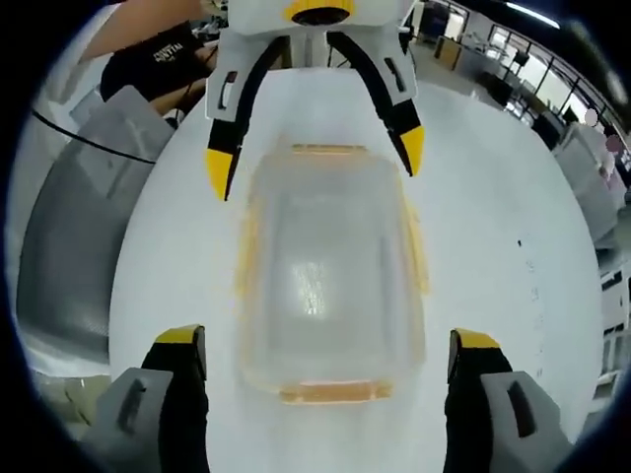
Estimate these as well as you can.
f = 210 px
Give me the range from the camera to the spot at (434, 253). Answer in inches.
The spot at (434, 253) sits about 8.0 in away.
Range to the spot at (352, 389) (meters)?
Roughly 0.149 m.
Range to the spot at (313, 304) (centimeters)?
Somewhere near 18.1 cm.
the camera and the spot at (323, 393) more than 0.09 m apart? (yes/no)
yes
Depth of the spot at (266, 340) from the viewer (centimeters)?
Around 16.6 cm.
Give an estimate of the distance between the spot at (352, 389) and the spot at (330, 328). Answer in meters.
Estimated: 0.062 m.
